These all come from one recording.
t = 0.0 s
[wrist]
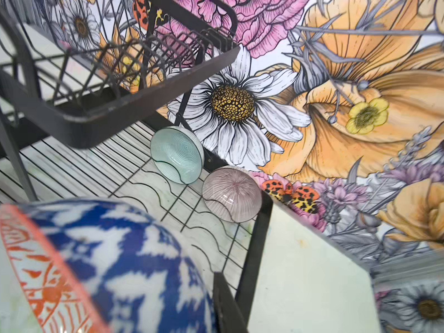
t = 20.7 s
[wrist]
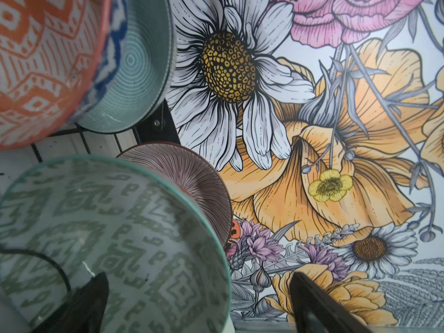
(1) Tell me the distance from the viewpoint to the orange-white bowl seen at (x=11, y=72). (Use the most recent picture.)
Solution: About 9.5 centimeters.
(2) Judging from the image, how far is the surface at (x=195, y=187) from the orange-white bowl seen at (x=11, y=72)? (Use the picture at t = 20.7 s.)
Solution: About 14.8 centimeters.
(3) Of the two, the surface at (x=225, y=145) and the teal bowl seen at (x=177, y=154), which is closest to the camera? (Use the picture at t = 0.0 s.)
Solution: The teal bowl seen at (x=177, y=154).
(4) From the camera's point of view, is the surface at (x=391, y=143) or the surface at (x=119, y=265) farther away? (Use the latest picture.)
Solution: The surface at (x=391, y=143).
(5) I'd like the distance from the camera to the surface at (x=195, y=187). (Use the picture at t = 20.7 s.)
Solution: About 18.8 centimeters.
